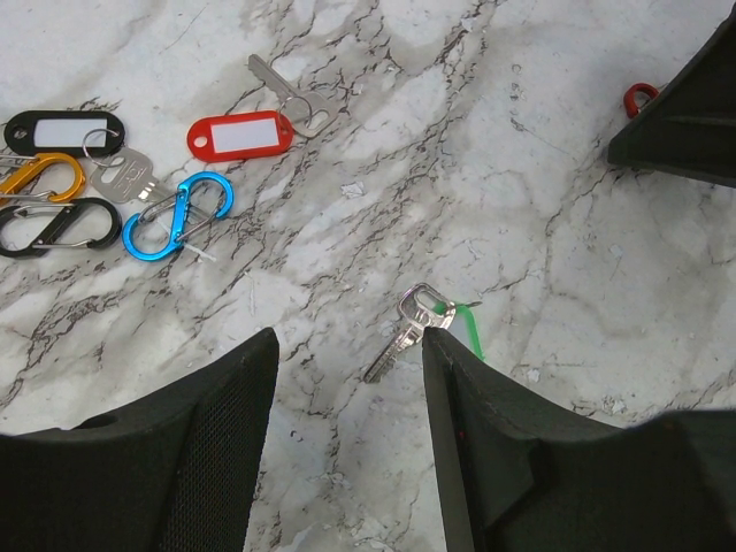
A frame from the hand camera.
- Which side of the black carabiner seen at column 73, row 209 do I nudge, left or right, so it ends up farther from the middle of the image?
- Right.
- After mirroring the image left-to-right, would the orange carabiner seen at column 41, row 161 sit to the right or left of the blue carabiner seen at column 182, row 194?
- Right.
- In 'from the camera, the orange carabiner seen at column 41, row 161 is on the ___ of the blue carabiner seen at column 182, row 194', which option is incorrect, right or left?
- Right.
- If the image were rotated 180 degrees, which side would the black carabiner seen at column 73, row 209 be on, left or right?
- Right.
